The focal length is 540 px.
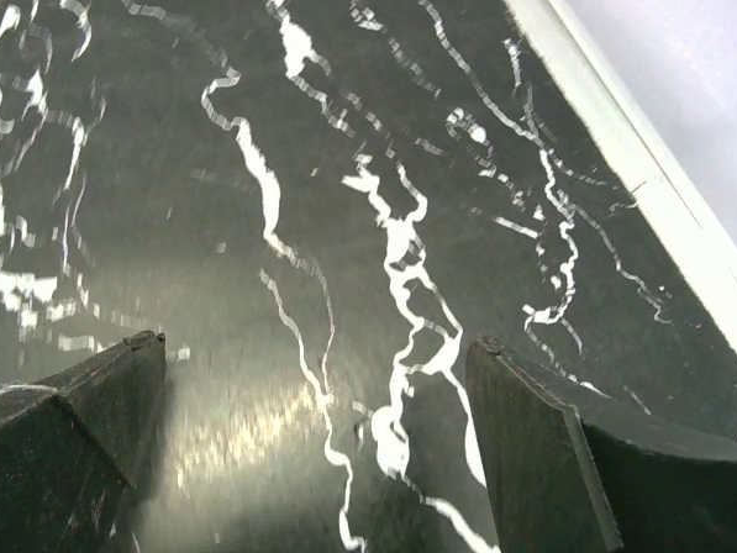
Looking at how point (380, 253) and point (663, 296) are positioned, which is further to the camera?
point (663, 296)

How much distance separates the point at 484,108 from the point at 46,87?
0.576 ft

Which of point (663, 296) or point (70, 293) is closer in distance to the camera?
point (70, 293)

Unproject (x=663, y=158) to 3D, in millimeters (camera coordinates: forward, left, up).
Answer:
(253, -135, 54)

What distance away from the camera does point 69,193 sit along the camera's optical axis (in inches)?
6.96

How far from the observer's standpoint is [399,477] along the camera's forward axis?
0.17 metres

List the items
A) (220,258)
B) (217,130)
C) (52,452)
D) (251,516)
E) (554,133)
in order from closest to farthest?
(52,452) < (251,516) < (220,258) < (217,130) < (554,133)

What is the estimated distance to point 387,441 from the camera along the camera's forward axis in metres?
0.17

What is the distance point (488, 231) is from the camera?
0.21 m

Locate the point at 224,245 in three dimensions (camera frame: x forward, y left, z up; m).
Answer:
(0.182, 0.050, 0.011)

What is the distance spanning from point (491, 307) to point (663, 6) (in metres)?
0.18

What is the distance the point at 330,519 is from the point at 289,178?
4.63 inches

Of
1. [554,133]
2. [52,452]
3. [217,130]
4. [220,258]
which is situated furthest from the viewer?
[554,133]

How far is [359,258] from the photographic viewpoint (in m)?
0.19

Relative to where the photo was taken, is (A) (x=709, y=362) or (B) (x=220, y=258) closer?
(B) (x=220, y=258)

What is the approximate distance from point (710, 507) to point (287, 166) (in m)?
0.17

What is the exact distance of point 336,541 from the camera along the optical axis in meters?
0.15

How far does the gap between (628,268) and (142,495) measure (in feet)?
0.64

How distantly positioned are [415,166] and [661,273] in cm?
10.9

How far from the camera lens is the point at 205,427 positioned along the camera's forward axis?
0.516ft

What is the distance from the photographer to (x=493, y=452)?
4.94 inches

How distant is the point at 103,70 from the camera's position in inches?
7.85

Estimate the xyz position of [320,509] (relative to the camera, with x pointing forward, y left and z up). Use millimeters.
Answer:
(156, 14, -69)
